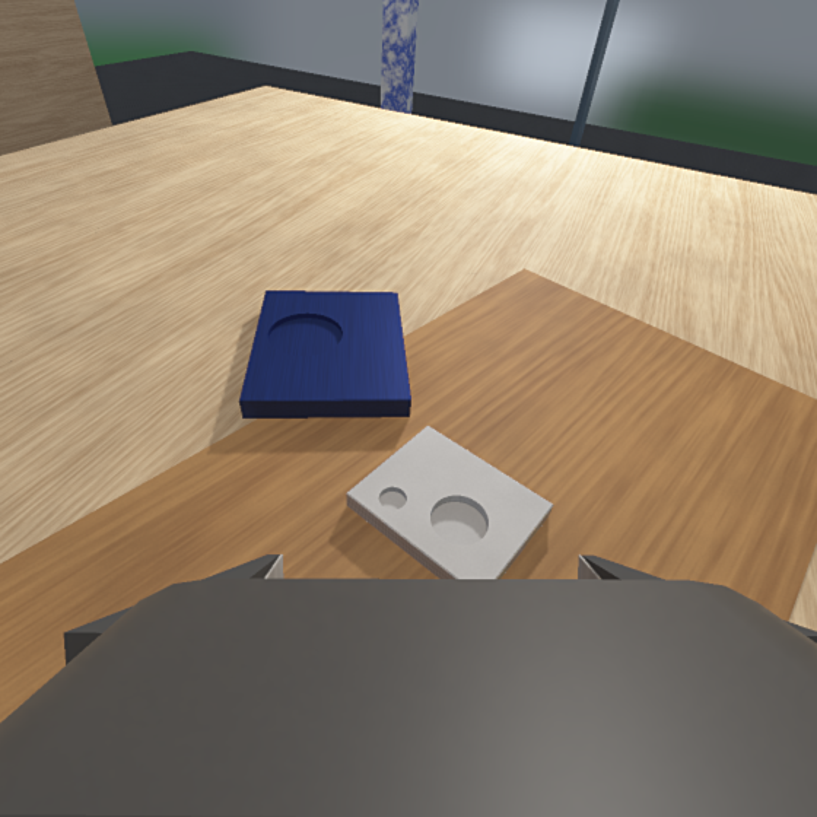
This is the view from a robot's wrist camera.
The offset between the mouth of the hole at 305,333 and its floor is 3 millimeters.
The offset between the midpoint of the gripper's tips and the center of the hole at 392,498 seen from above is 45 millimeters.
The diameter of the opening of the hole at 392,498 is 11 millimeters.
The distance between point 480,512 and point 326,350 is 121 millimeters.
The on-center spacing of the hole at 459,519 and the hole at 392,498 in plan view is 28 millimeters.
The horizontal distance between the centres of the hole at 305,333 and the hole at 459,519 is 136 millimeters.
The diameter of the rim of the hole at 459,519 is 23 millimeters.
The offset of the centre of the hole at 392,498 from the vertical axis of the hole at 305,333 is 115 millimeters.
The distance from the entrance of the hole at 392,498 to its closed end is 3 millimeters.
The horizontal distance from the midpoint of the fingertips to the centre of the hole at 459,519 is 38 millimeters.
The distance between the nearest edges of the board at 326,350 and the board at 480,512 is 15 millimeters.
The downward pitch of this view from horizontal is 43 degrees.
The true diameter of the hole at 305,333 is 40 millimeters.
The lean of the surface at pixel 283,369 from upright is 90 degrees.
